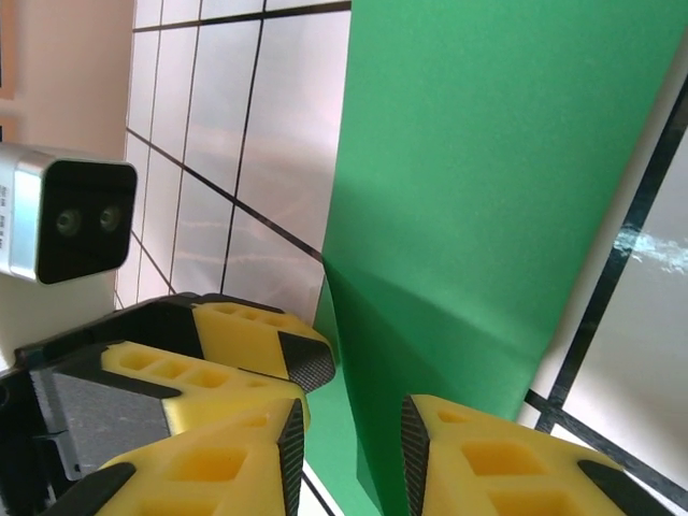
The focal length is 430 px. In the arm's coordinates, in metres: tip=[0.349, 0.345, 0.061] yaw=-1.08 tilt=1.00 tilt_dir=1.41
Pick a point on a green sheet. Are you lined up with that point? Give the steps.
Green sheet: at (496, 113)
Where the gripper would land if lowered vertically: (480, 386)
Offset right in the picture ≈ 0.011 m
Offset up in the picture ≈ 0.077 m
Picture right, in the arm's axes = (cos(yaw), sin(yaw)) = (cos(-1.08), sin(-1.08)) = (0.471, -0.882)
Picture up, in the arm's axes = (-sin(yaw), cos(yaw)) = (0.882, 0.471)
Move = offset right × picture right + offset up × picture up = 0.011 × (0.471, -0.882) + 0.077 × (0.882, 0.471) = (0.073, 0.027) m
Goal = tip + move = (0.349, 0.345) + (0.073, 0.027) = (0.422, 0.372) m
Length of the move = √(0.073² + 0.027²) = 0.078 m
Lined up (within 0.02 m)? 0.078 ≥ 0.02, so no
